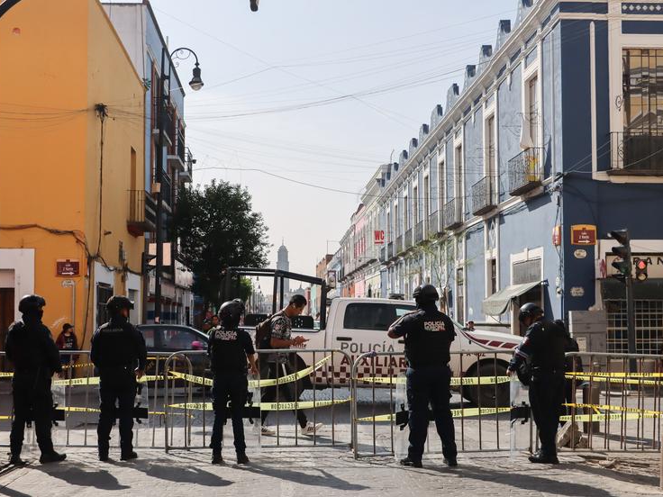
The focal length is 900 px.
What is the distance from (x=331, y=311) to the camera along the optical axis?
14.6 m

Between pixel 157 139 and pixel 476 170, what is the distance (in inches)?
530

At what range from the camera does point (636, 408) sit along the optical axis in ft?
37.2

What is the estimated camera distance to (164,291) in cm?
4005

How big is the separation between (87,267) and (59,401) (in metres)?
11.4

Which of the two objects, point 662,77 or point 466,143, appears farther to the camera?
point 466,143

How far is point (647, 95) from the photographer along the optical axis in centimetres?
2178

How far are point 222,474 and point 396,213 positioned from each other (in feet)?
138

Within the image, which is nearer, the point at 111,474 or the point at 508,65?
the point at 111,474

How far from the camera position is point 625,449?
33.2 ft

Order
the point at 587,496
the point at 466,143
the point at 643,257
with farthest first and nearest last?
1. the point at 466,143
2. the point at 643,257
3. the point at 587,496

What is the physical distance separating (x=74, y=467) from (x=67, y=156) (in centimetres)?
1426

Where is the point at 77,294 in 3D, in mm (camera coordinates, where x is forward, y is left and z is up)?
(21766, 6086, -1114)

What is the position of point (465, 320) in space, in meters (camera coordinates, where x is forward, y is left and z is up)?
(32.84, -4.88, -2.64)

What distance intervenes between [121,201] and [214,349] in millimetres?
18599

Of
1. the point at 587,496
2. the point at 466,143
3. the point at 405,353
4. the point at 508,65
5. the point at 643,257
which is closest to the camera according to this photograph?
the point at 587,496

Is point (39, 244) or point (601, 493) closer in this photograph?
point (601, 493)

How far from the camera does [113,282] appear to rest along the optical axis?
2589 cm

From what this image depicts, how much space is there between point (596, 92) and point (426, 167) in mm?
18734

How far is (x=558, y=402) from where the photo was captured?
920 centimetres

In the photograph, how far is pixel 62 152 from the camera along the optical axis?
22.2 metres

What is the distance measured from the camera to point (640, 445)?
419 inches

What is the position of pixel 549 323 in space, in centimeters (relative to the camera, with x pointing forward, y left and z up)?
(934, -226, -78)
